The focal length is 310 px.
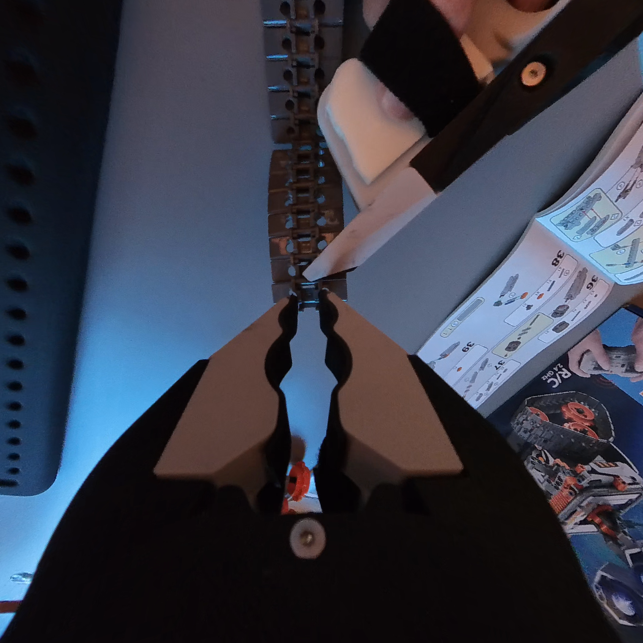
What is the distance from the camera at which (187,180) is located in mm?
178

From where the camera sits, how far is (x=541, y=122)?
19.8 cm

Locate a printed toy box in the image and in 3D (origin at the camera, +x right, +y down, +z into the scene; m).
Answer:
(599, 473), at (0.237, 0.132, 0.270)

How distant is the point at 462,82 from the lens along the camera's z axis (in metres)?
0.10

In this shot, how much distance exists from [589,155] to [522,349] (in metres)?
0.17

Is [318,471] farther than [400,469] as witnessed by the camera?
Yes

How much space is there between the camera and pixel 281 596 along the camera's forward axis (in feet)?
0.14

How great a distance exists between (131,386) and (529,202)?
1.120 ft

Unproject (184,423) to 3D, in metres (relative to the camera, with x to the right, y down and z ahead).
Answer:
(-0.034, 0.025, 0.073)

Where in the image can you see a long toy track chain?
[305,126]

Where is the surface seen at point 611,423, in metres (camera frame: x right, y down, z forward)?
(0.254, 0.091, 0.277)

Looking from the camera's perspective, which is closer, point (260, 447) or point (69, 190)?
point (260, 447)

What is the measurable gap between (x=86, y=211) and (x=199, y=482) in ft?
0.60

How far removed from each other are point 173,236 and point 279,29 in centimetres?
12.1

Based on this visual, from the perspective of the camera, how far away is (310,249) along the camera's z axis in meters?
0.15

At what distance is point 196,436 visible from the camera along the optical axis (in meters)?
0.07

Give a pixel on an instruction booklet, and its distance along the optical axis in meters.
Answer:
[520, 315], 0.281 meters

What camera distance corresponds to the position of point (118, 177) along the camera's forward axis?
17.0cm

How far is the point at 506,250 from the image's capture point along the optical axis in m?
0.25

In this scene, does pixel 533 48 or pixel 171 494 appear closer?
pixel 171 494
